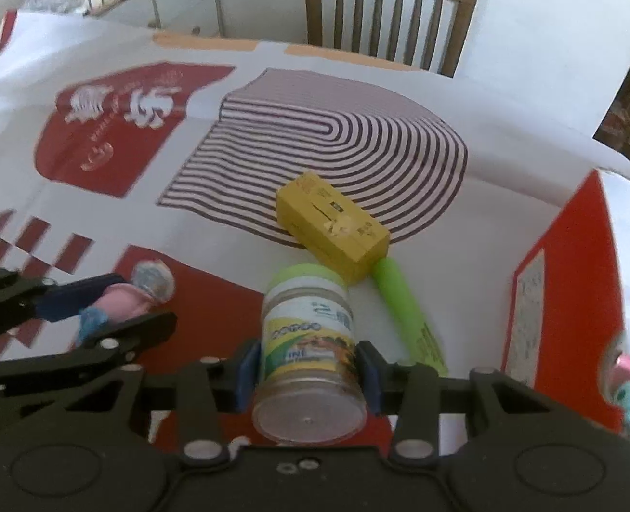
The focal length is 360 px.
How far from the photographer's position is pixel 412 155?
0.893ft

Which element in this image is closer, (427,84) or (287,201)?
(287,201)

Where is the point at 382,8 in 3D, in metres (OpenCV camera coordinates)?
(0.189, -0.687, 0.812)

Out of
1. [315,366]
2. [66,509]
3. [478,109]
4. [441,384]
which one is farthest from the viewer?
[478,109]

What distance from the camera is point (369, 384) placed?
0.105 meters

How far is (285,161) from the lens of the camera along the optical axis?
0.271 m

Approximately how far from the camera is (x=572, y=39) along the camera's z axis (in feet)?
2.190

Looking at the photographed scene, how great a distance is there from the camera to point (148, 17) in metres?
0.663

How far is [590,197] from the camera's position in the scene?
0.452 ft

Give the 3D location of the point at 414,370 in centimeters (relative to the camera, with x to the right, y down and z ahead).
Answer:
(2.7, 3.1, 9.2)

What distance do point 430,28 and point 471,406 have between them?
103.5 centimetres

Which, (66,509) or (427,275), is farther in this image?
(427,275)

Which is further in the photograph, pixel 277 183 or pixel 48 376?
pixel 277 183

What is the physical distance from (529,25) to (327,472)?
3.619ft

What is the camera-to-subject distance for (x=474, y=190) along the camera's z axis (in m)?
0.259

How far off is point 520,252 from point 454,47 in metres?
0.850

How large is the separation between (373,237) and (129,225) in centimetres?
17.6

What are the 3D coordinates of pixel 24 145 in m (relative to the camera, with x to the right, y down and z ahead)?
(-0.346, -0.135, 0.309)

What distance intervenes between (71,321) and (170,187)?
0.126 meters

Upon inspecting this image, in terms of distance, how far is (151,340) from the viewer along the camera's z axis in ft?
0.507

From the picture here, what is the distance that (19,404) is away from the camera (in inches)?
3.05

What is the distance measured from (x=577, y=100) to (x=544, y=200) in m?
0.940

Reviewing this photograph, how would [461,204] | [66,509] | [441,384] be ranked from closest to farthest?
[66,509] → [441,384] → [461,204]
